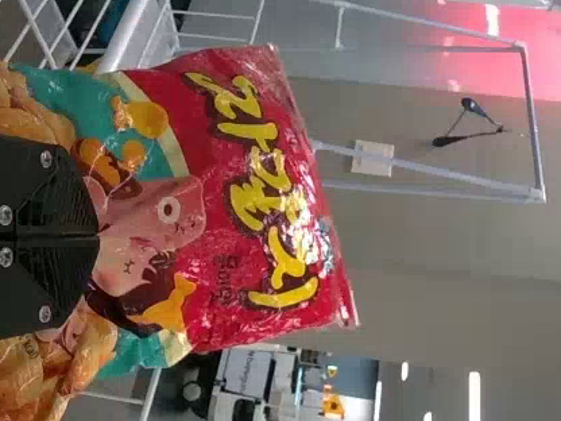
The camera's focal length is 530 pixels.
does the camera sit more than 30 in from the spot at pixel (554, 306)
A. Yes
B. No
A.
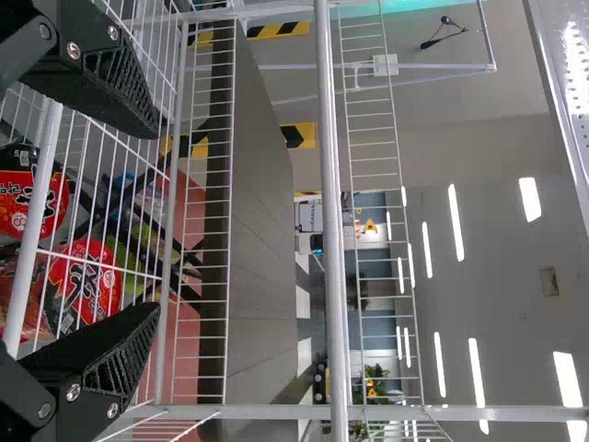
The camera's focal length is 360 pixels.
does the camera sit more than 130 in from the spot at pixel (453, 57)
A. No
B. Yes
A.
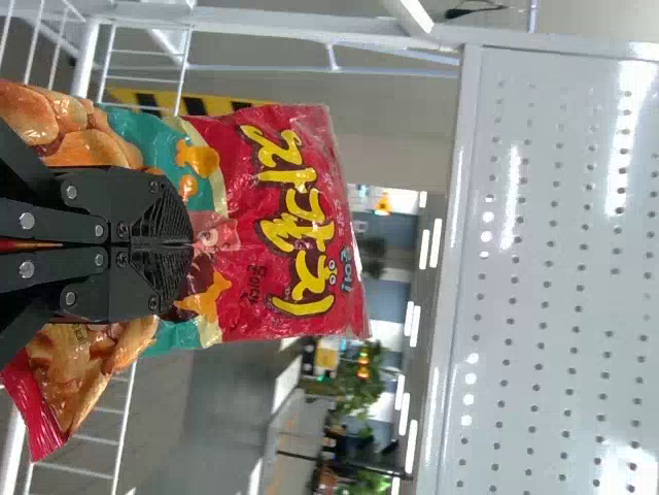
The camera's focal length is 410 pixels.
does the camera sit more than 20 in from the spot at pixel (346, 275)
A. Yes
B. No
B.
